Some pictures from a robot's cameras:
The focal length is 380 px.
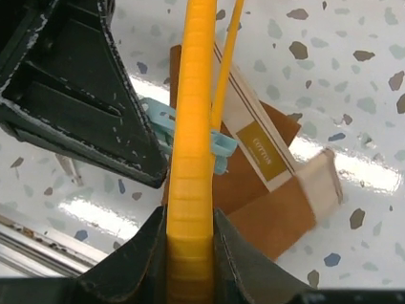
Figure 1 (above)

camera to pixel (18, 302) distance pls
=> 3.2 cm
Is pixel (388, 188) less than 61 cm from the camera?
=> yes
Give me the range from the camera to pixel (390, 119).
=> 36.6 cm
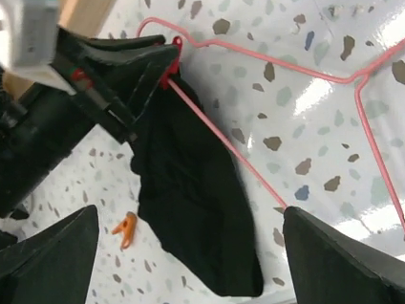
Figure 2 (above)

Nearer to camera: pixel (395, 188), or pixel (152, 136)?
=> pixel (395, 188)
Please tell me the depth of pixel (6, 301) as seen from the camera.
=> 7.4 cm
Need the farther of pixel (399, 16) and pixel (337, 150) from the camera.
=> pixel (337, 150)
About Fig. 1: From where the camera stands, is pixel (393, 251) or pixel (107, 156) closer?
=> pixel (107, 156)
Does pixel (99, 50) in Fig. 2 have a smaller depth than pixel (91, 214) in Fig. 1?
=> yes
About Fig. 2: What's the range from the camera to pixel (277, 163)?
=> 37.8 cm
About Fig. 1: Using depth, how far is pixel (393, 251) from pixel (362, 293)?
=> 36.8 cm
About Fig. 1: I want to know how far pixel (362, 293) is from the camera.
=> 3.3 cm
